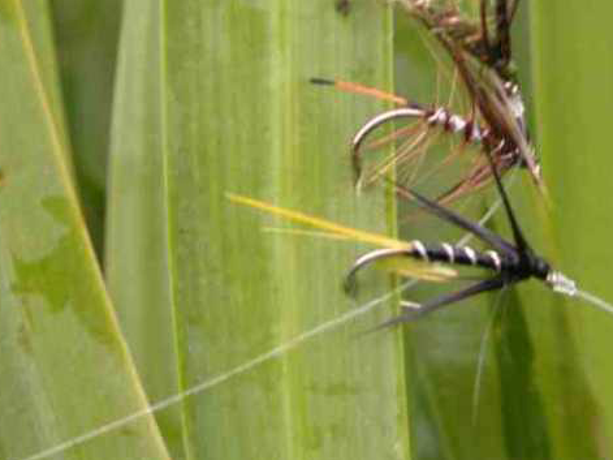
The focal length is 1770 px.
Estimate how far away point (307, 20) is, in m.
0.115
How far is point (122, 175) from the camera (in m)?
0.138
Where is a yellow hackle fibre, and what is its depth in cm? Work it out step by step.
Position in the image: (319, 223)
Endpoints: (227, 196), (409, 246)
Size in the image = √((409 − 227)² + (246 − 196)²) = 189 px
Physical size ≈ 1.2 cm
Distance from the camera = focal length × physical size ÷ size in the image = 1770 × 1.2 ÷ 189 = 11.2 cm
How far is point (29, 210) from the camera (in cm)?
11.3
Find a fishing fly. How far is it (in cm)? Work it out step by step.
Position in the image: (437, 254)
Endpoints: (227, 194), (573, 283)
Size in the image = √((573 − 227)² + (283 − 194)²) = 357 px
Physical size ≈ 2.5 cm
Distance from the camera = focal length × physical size ÷ size in the image = 1770 × 2.5 ÷ 357 = 12.4 cm
